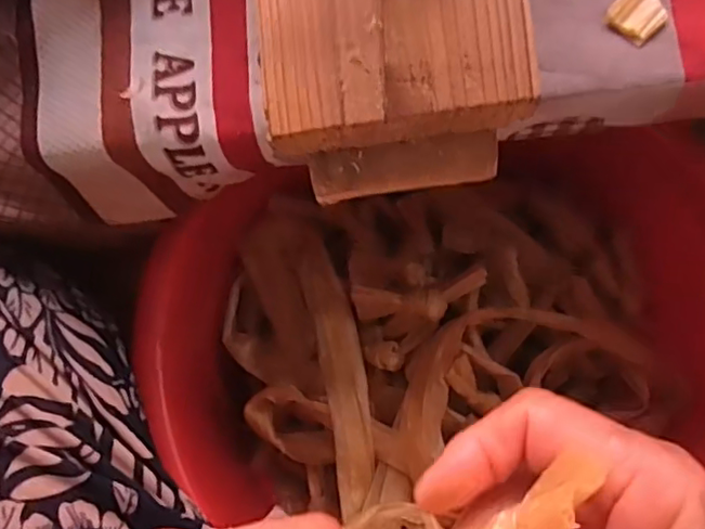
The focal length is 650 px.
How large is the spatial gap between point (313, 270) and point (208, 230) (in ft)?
0.22

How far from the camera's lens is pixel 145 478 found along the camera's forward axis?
0.891ft

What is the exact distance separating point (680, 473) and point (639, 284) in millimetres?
255

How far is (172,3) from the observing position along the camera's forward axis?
10.31 inches

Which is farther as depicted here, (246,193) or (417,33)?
(246,193)

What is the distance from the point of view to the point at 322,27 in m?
0.21

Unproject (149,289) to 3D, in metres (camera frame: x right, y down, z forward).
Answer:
(-0.098, 0.013, 0.329)

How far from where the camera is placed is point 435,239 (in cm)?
39.6

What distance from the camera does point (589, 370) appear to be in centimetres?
38.5

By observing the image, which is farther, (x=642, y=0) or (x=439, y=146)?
(x=642, y=0)

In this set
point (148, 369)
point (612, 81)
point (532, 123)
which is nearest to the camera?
point (612, 81)

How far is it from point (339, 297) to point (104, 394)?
14.1 cm

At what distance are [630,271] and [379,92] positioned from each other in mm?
259

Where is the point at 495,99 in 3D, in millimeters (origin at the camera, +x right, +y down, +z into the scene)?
(46, -52, 206)

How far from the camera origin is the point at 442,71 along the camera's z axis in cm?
20.8

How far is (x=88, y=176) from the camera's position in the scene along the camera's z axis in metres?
0.27

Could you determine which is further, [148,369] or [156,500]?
[148,369]

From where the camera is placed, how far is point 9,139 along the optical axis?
25.7 centimetres

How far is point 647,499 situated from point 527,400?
0.04 m

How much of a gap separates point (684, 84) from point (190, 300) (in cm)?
25.5

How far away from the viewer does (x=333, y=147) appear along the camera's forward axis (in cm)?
21.9

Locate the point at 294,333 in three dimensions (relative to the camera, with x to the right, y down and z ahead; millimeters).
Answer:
(-34, 41, 386)

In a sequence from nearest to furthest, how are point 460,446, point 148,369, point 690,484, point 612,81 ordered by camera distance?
point 690,484
point 460,446
point 612,81
point 148,369
